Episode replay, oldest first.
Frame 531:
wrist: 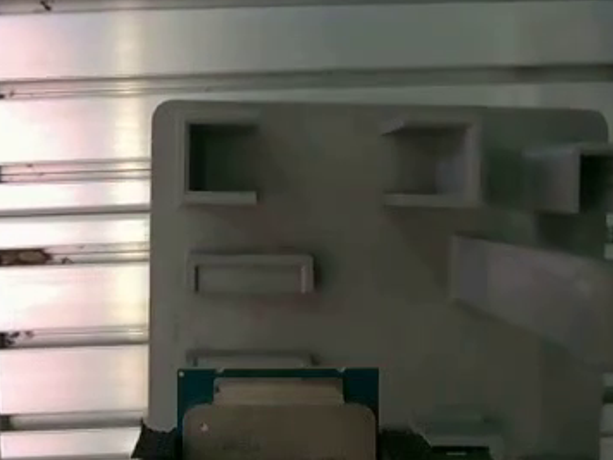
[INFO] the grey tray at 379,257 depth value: 13 inches.
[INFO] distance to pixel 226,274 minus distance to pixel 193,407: 6 inches.
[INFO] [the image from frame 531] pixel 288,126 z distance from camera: 13 inches.
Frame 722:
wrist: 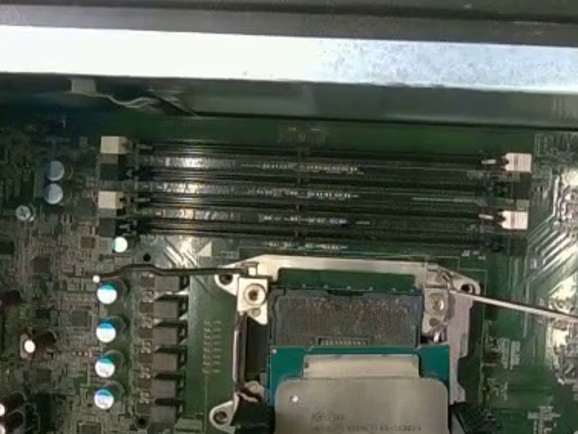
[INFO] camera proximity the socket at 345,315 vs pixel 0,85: Pixel 0,85.
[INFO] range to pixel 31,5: 4 inches.
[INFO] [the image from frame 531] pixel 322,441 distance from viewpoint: 6 inches.
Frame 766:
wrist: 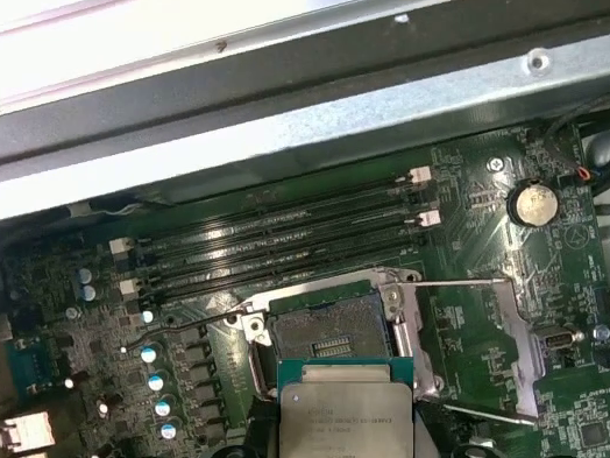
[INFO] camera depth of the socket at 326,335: 9 inches.
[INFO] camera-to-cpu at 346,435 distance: 6 inches.
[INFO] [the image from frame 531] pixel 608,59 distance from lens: 13 inches.
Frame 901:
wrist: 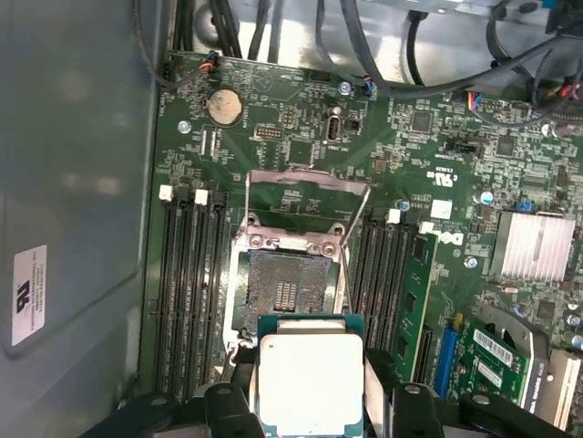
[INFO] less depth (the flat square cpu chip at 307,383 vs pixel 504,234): The flat square cpu chip at 307,383.
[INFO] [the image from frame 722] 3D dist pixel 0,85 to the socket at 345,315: 6 inches.
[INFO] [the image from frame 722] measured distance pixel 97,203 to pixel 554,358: 8 inches.
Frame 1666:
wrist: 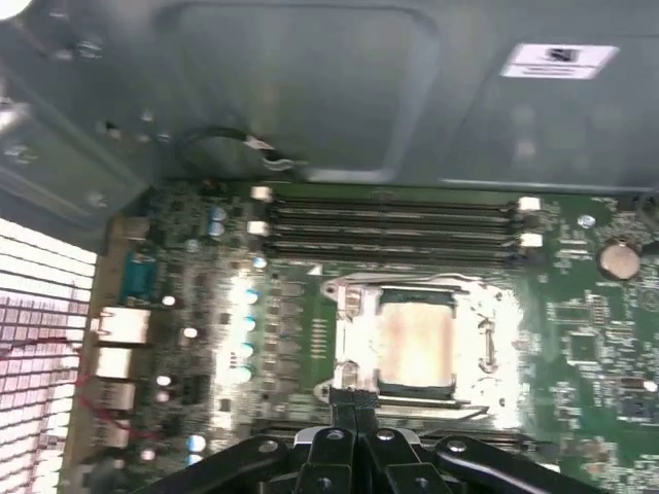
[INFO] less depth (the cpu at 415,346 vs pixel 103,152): Pixel 103,152.
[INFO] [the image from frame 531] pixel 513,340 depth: 13 inches.
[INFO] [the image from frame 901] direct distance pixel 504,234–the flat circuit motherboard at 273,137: 6 inches.
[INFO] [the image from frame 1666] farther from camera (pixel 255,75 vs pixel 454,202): Pixel 454,202.
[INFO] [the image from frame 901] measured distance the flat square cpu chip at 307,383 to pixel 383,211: 4 inches.
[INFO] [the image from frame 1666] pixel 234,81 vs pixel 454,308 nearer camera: Pixel 234,81.
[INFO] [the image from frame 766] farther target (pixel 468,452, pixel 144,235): Pixel 144,235.
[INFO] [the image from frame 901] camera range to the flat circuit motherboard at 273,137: 9 inches.
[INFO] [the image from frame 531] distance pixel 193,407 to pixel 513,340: 9 inches.
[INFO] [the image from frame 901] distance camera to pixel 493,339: 8 inches.
